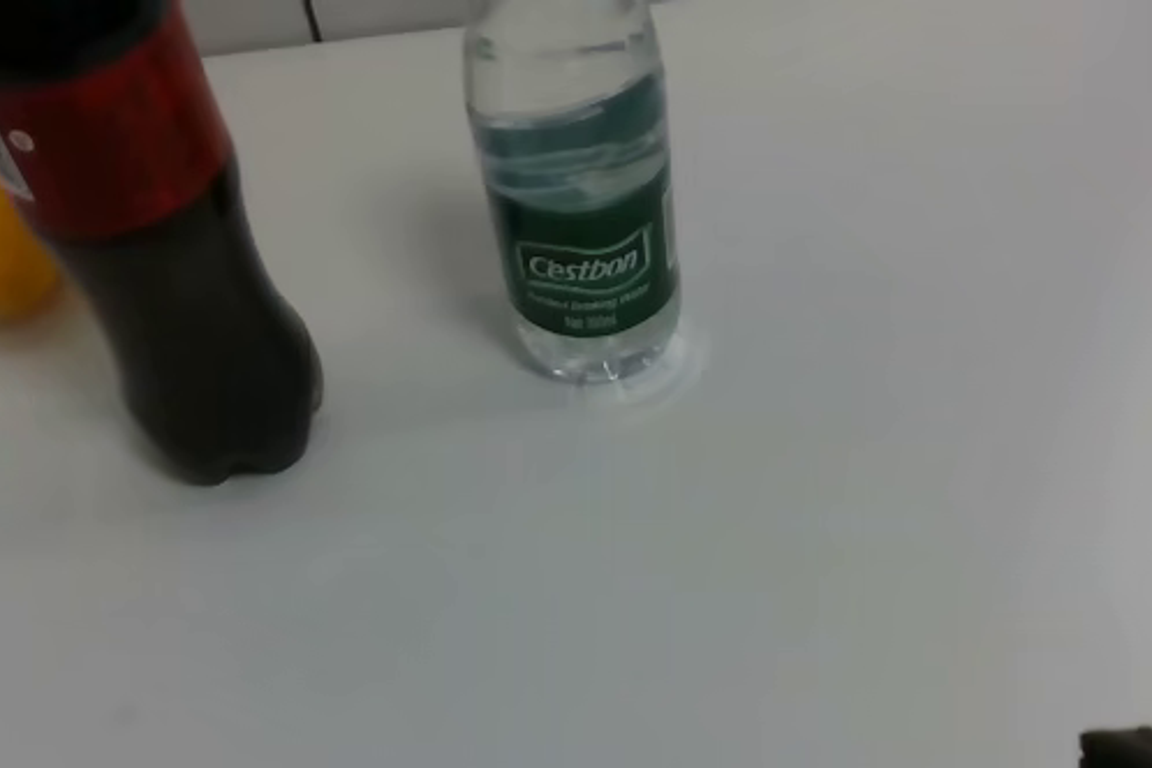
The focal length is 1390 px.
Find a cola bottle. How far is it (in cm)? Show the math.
Position in the image: (86, 102)
Opposite edges: (58, 256), (234, 157)
Span in the image = √((234 - 58)² + (256 - 157)²) = 202 px
Physical span ≈ 5.1 cm
Distance = focal length × physical span / span in the image = 1390 × 5.1 / 202 = 35.1 cm
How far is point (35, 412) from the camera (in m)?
0.47
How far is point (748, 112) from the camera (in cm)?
54.2
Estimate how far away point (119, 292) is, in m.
0.37
